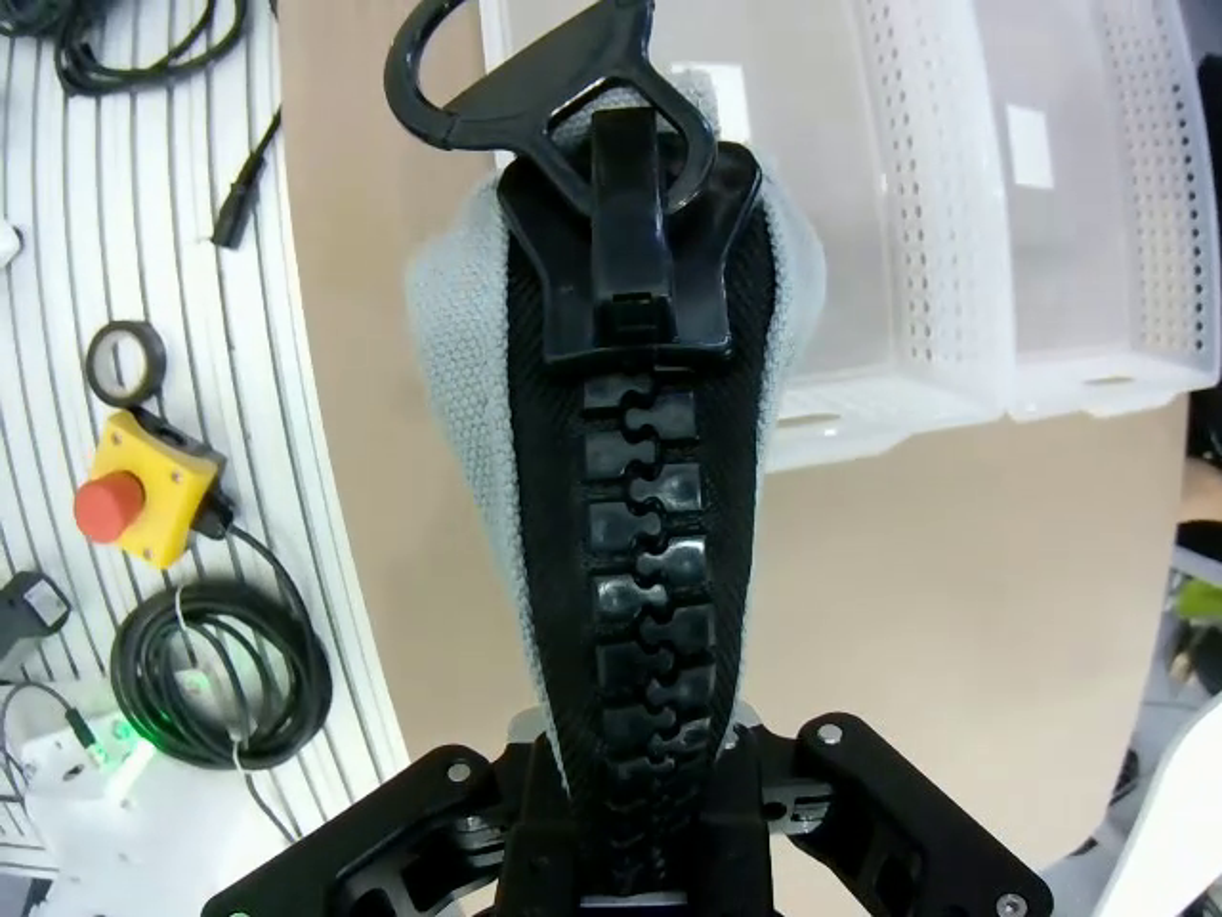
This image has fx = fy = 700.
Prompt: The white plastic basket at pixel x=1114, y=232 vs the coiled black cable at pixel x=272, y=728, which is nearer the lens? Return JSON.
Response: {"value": "white plastic basket"}

